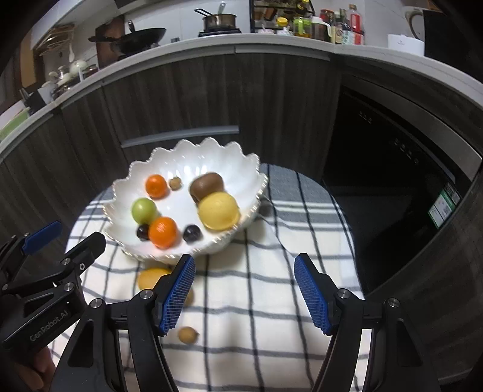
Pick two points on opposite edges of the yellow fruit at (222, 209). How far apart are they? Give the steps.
Actual span ≈ 5.8 cm
Edges: (200, 219), (237, 204)
Apparent span = √((237 − 200)² + (219 − 204)²) = 40 px
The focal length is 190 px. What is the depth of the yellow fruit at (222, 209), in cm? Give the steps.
Distance = focal length × actual span ÷ apparent span = 190 × 5.8 ÷ 40 = 27.6 cm
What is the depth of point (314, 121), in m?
0.686
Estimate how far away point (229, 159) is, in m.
0.362
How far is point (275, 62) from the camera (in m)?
0.515
